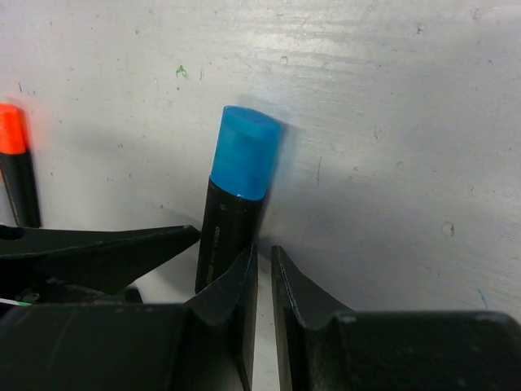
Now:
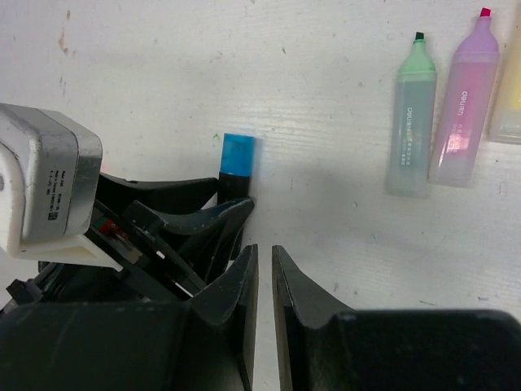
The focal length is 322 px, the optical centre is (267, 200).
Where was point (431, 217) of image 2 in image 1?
out of view
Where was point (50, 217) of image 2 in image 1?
moved
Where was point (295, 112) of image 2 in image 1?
[332, 18]
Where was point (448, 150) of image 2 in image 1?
out of view
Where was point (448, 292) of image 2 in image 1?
out of view
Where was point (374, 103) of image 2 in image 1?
out of view
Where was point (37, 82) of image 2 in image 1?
out of view
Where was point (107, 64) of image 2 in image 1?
out of view
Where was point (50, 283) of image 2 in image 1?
moved
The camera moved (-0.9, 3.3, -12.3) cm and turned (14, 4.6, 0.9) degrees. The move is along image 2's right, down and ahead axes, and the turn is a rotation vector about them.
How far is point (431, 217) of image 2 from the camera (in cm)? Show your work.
Match in image 1: out of view, so can't triangulate
Depth by eye ≈ 21.1 cm
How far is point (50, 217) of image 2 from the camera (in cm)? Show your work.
Match in image 1: it moved, so can't triangulate
Depth by eye ≈ 11.0 cm
